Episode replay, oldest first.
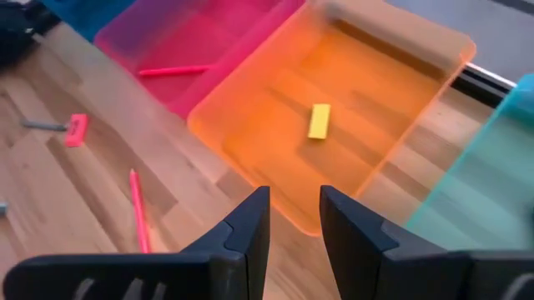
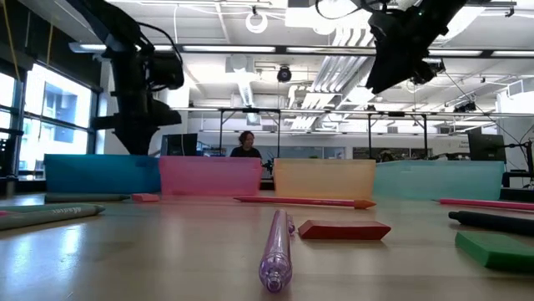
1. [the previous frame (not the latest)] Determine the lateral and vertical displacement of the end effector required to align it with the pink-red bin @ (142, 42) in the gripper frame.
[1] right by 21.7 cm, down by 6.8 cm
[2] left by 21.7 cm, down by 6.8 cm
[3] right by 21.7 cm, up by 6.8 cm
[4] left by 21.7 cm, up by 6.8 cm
[4] left by 21.7 cm, up by 6.8 cm
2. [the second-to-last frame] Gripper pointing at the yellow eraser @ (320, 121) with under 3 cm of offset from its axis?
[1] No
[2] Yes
[1] No
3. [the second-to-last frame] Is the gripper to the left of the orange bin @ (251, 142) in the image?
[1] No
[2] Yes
[1] No
